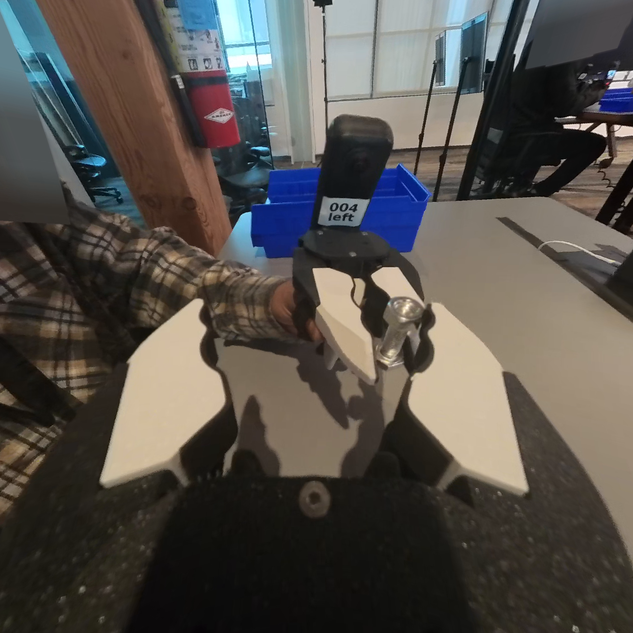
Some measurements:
Input: From the viewpoint of this shot, is the bolt at 398,330 under 7 inches away? Return a boolean.
Output: true
Input: I need to know which is nearer the camera, the point at 431,459 or the point at 245,429.
Output: the point at 431,459
Input: Could you estimate how far the point at 232,52 is from the camera?
Output: 142.1 inches
Input: Range to the point at 631,331?
Output: 12.4 inches
